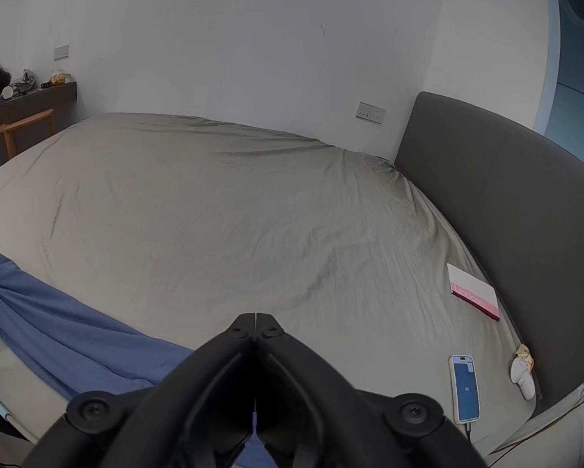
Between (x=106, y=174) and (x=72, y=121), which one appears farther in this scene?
(x=72, y=121)

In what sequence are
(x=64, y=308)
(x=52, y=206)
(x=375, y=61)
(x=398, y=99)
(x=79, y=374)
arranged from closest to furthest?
(x=79, y=374)
(x=64, y=308)
(x=52, y=206)
(x=375, y=61)
(x=398, y=99)

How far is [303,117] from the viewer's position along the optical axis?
1.253 meters

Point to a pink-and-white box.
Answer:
(474, 293)

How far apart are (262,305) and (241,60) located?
1.260 m

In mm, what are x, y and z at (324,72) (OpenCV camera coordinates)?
(213, -889, 1089)

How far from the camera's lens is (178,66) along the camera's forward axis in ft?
3.258

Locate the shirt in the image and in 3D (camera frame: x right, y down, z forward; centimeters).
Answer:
(69, 324), at (-34.0, 15.4, 23.2)

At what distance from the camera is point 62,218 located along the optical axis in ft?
1.249

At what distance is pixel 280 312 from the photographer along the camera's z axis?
397 millimetres

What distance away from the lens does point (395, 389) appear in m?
0.323

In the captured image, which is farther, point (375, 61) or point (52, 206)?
point (375, 61)

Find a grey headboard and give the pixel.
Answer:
[503,221]

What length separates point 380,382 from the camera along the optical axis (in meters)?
0.330

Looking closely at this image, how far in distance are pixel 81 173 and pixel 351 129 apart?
1382mm

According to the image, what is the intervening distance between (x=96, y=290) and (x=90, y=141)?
0.862m

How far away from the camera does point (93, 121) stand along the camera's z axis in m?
0.914

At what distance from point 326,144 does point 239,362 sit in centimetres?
136.5

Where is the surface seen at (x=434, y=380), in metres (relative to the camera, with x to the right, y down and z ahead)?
(0.281, 0.279, 0.342)

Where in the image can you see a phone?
(464, 389)

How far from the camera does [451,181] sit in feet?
2.878
